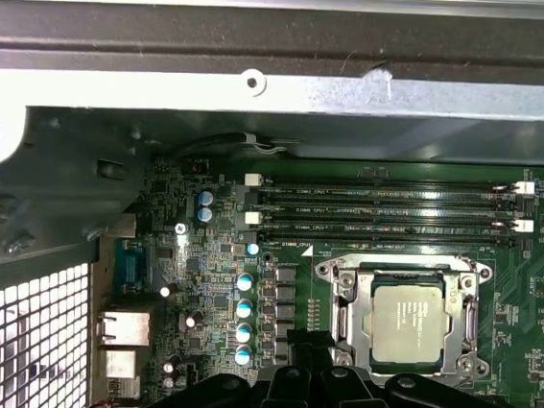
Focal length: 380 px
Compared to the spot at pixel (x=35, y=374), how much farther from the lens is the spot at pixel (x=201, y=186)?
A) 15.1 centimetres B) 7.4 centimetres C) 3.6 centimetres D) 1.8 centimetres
B

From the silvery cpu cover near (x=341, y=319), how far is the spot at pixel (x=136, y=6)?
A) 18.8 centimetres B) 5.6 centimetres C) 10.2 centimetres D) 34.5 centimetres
A

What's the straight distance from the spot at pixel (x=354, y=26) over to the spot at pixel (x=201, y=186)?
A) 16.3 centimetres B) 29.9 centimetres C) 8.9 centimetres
A

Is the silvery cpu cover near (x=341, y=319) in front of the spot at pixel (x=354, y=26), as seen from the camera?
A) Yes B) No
B

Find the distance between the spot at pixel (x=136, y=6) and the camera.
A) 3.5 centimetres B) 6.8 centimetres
B

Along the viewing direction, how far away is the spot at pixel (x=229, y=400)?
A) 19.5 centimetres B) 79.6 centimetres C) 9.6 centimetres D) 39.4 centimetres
C

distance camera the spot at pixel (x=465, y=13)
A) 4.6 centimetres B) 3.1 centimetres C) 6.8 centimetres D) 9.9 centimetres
C

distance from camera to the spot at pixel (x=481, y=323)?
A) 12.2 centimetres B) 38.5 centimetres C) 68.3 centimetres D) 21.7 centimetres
D

